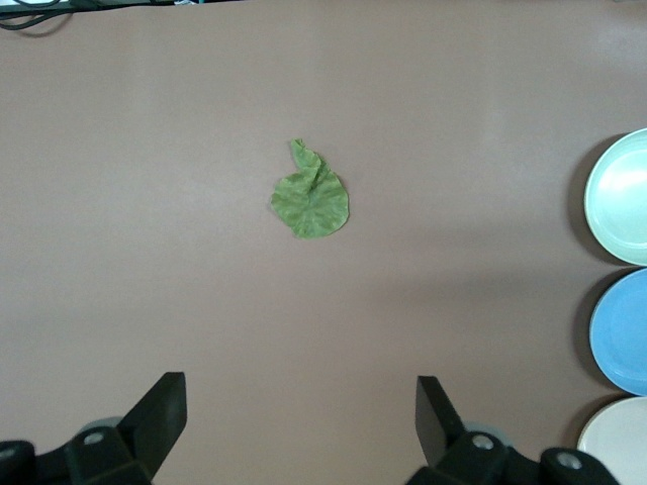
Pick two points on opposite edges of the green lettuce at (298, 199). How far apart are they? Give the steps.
Actual size ≈ 10.3 cm
Edge pixels: (279, 216), (331, 171)
Apparent size = √((331 − 279)² + (216 − 171)²) = 69 px
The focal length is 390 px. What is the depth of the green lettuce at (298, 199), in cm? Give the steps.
Depth = focal length × actual size ÷ apparent size = 390 × 10.3 ÷ 69 = 58.2 cm
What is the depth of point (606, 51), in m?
0.563
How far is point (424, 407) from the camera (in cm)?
13.6
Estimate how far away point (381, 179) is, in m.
0.586
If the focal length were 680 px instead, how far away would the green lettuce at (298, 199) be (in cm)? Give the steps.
Depth = focal length × actual size ÷ apparent size = 680 × 10.3 ÷ 69 = 101.5 cm
